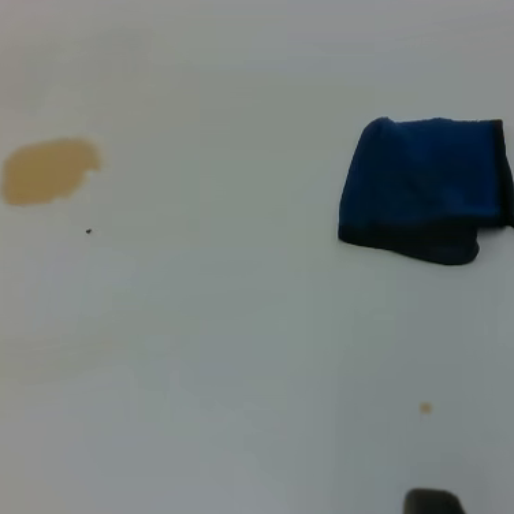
Operator: How wide does the stain measure?
Robot: 7.3 cm
Operator: Now find how far the stain @ (51, 170) is from the rag @ (423, 189).
Robot: 27.5 cm
Operator: I want to know how far the rag is from the camera.
Robot: 59.9 cm
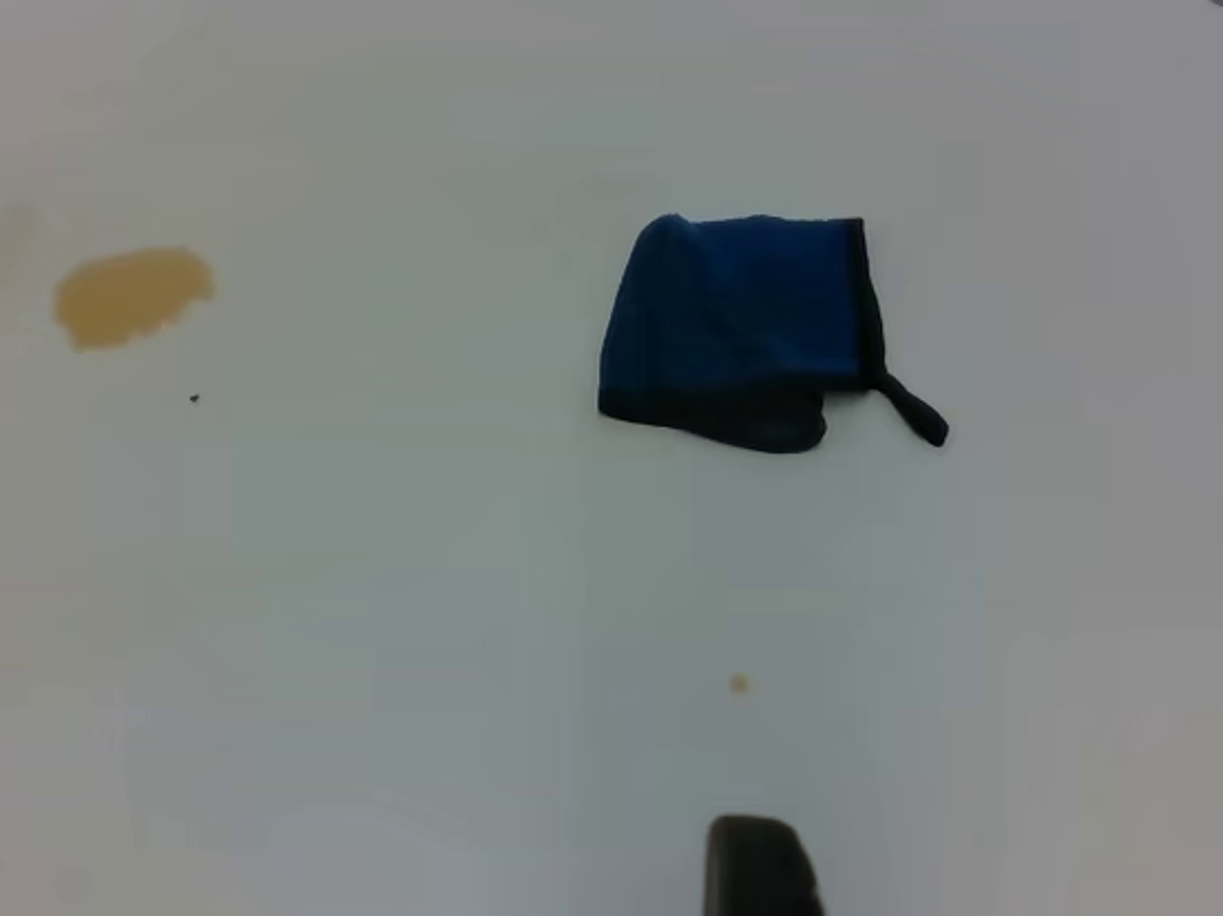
Operator: Now find how far the stain @ (133, 293) is from the rag @ (735, 330).
Robot: 27.6 cm
Operator: I want to know how far the rag is from the camera.
Robot: 59.9 cm
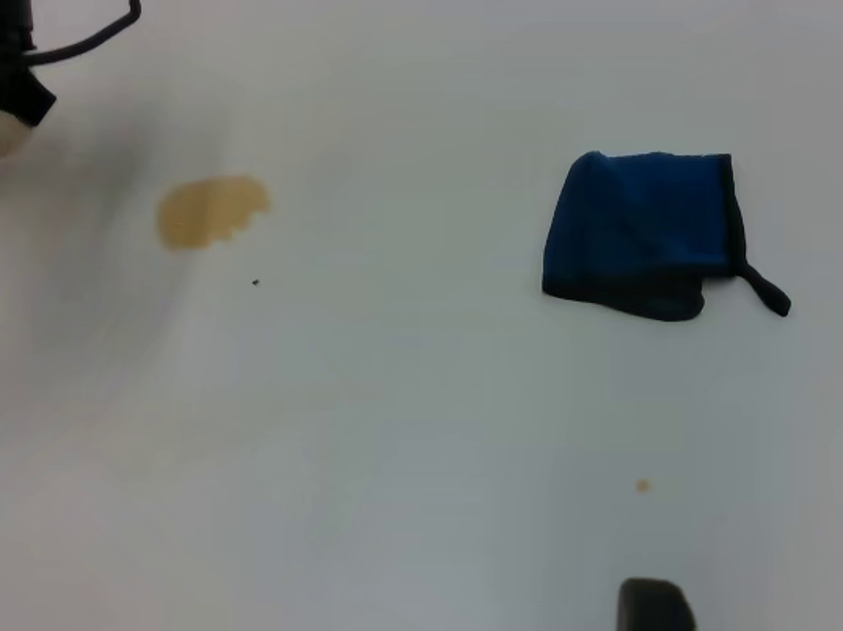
Operator: Now find how far the stain @ (211, 211) is from the rag @ (641, 233).
Robot: 27.7 cm
Operator: I want to know how far the stain is from the camera.
Robot: 62.3 cm
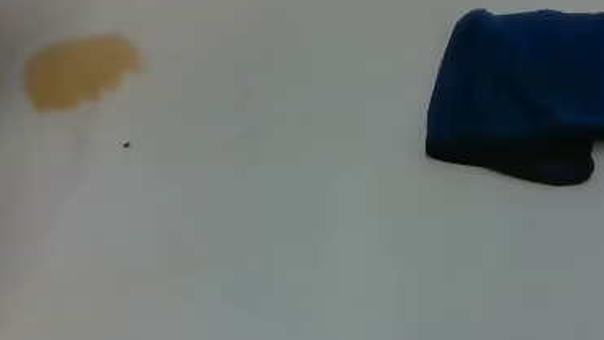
Operator: Now find how far the rag @ (531, 93) is from the stain @ (84, 69).
Robot: 27.6 cm
Operator: I want to know how far the rag is from the camera.
Robot: 59.8 cm
